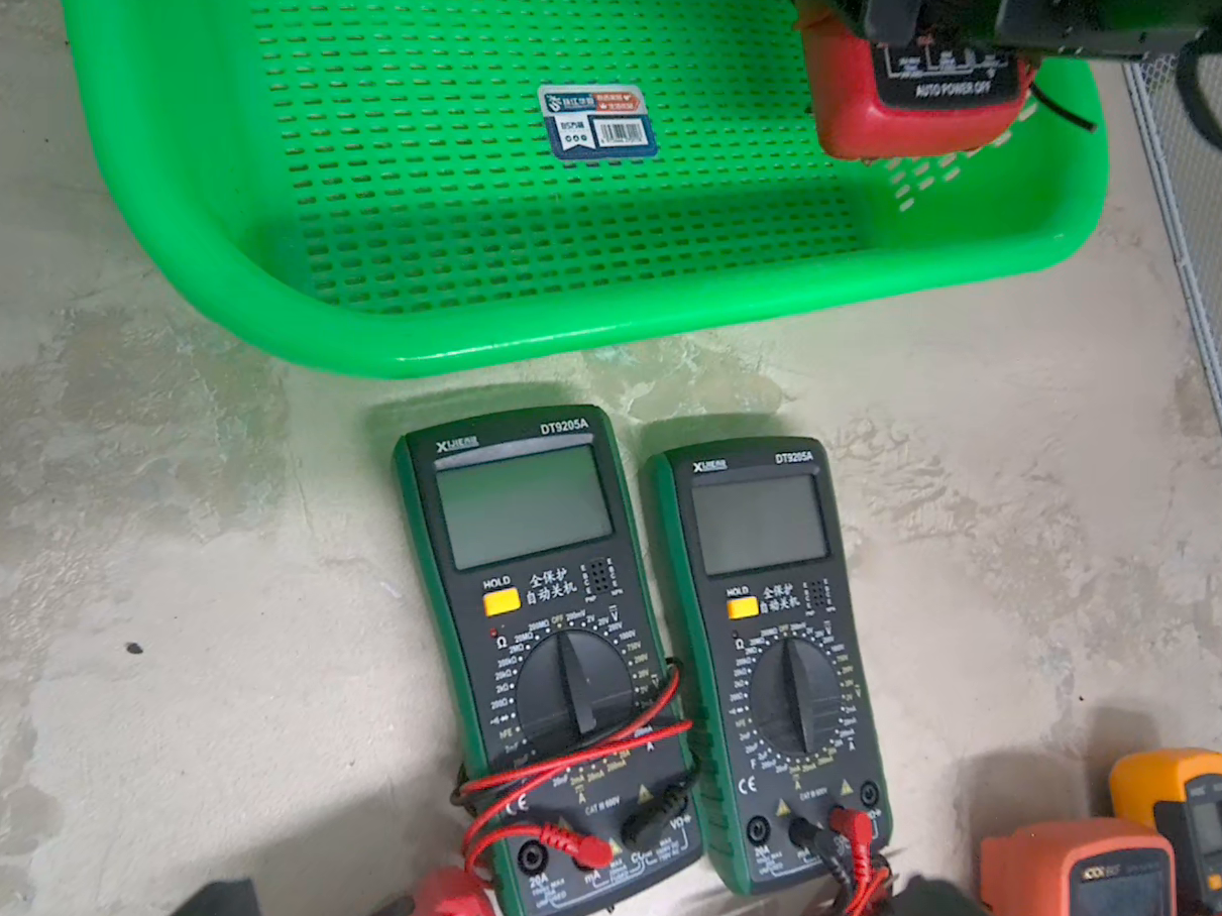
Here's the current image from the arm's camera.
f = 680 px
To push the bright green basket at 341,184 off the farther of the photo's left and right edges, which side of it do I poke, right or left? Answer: left
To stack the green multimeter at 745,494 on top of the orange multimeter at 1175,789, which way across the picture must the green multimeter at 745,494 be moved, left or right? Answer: right
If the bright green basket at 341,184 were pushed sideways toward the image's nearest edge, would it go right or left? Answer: left
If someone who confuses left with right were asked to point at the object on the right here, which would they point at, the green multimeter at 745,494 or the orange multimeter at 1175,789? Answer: the green multimeter
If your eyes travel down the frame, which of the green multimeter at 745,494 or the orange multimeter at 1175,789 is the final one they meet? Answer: the orange multimeter
